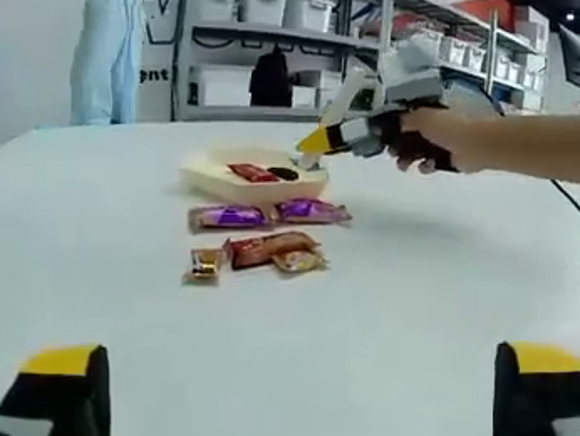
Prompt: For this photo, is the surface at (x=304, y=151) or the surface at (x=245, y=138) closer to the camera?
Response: the surface at (x=304, y=151)

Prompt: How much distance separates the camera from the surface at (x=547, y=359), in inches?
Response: 3.2 inches

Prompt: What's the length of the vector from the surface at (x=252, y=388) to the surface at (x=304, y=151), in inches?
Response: 11.6 inches

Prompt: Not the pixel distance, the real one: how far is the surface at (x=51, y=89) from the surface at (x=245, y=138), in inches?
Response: 89.7 inches

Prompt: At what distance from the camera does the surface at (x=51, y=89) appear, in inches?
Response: 84.1 inches

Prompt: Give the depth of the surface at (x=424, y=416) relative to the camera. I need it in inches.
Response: 6.0 inches

